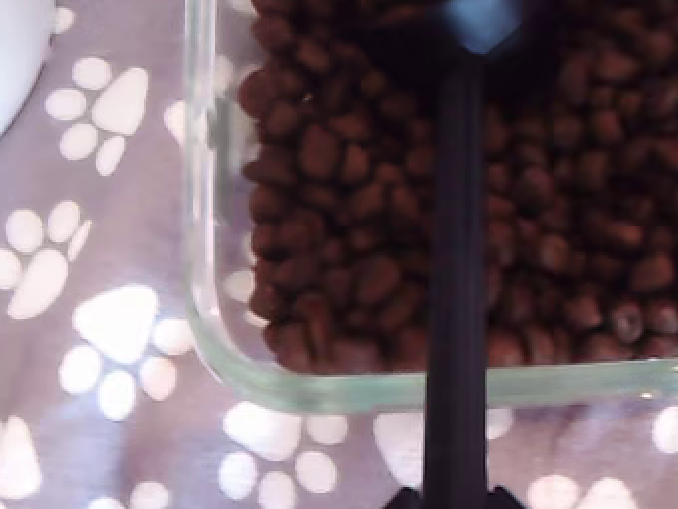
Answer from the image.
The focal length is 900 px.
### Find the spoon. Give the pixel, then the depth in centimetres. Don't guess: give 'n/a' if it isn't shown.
x=458, y=243, 15 cm

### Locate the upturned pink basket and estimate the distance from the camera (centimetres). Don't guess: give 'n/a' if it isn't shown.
n/a

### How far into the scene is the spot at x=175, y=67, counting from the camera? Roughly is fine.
around 25 cm

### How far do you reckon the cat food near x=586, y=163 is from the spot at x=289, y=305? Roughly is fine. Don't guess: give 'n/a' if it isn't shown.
around 7 cm

